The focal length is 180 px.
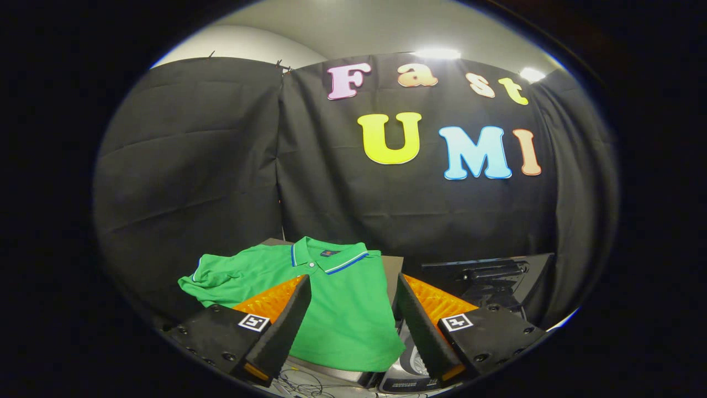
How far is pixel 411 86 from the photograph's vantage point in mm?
766

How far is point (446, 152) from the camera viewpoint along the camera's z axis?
77.6 cm

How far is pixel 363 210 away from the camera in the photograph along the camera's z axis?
0.948 metres

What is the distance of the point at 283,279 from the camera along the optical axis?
10.96 inches

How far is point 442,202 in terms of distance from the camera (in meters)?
0.819

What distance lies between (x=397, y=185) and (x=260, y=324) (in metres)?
0.878

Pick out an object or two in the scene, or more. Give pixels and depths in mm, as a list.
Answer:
- collar (326,257): 371 mm

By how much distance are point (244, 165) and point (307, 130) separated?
15.90 inches

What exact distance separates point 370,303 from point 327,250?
0.688 feet

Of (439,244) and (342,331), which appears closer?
(342,331)

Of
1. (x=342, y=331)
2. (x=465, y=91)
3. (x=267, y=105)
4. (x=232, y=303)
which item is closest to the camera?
(x=342, y=331)

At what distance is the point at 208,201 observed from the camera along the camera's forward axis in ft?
1.920

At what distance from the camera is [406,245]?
2.987ft

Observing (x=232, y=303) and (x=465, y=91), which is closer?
(x=232, y=303)

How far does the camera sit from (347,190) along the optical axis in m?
0.945

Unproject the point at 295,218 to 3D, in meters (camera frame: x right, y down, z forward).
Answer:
(-0.357, 0.072, 0.983)

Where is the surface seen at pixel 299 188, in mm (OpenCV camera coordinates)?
(-326, -115, 960)

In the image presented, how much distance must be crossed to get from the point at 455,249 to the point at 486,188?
0.394 meters
